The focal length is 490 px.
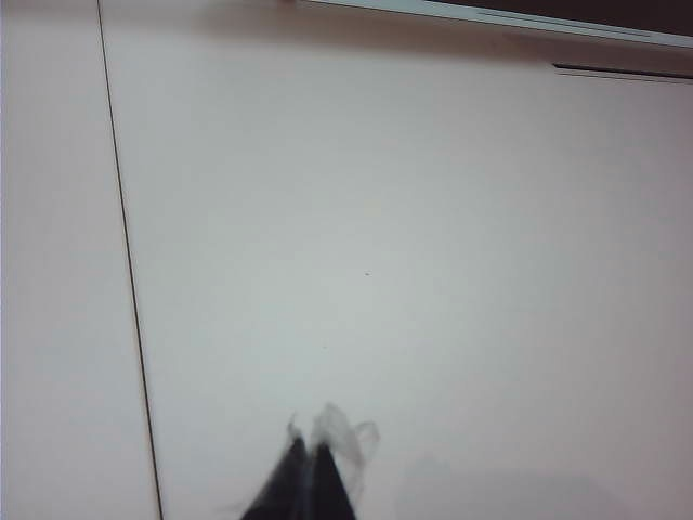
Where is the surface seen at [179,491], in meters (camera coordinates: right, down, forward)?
(-0.064, 0.084, 0.180)

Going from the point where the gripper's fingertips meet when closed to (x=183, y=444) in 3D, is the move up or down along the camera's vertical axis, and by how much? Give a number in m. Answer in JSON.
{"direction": "down", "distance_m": 0.033}

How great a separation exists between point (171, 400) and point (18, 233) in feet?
0.406

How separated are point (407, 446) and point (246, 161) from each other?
21.3 centimetres

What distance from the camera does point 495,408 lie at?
0.237 metres

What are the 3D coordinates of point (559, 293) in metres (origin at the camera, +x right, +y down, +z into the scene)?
(0.128, 0.020, 0.310)

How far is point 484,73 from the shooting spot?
55.8 centimetres

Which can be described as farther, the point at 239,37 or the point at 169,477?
the point at 239,37

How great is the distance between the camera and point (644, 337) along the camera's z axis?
0.300 metres

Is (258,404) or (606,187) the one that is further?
(606,187)

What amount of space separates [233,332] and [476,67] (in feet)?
1.512

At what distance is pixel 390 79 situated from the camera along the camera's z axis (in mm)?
485

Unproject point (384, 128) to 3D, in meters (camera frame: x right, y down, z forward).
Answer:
(0.025, -0.112, 0.413)

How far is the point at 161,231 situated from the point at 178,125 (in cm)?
11.1

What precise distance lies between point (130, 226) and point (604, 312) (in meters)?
0.284

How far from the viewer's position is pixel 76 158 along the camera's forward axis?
29.5cm

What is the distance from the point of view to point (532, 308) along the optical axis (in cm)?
29.4

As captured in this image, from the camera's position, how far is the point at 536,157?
0.438 metres

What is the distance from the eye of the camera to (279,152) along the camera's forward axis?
351 millimetres

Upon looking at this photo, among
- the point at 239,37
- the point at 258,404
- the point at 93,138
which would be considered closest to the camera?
the point at 258,404

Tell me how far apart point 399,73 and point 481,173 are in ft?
0.558

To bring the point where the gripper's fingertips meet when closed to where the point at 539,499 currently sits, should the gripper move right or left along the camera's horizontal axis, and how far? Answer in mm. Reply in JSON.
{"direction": "right", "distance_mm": 87}

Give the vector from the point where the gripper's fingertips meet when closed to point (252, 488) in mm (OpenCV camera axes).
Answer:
(-30, 48, 92)

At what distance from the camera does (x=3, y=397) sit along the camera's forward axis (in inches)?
7.43

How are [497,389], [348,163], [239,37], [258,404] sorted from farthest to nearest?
[239,37] → [348,163] → [497,389] → [258,404]

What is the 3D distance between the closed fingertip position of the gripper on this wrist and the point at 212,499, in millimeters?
108

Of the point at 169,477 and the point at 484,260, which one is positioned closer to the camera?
the point at 169,477
